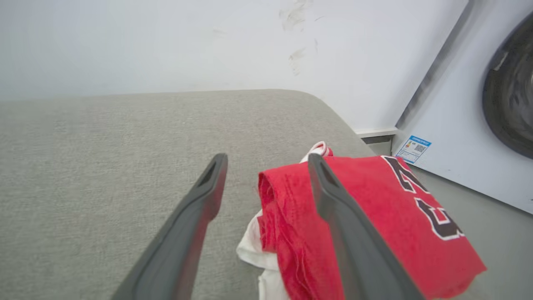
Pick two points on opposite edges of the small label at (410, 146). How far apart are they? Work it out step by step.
Real span ≈ 7.9 cm
Edge pixels: (405, 142), (420, 155)
Span in pixels = √((420 - 405)² + (155 - 142)²) = 20 px
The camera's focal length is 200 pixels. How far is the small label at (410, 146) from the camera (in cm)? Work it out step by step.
Distance = focal length · real span / span in pixels = 200 · 7.9 / 20 = 79.0 cm
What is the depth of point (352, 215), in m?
0.071
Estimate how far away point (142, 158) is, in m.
0.222
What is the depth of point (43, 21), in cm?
36.6
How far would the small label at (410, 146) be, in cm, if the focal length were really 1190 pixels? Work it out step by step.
Distance = focal length · real span / span in pixels = 1190 · 7.9 / 20 = 470.1 cm
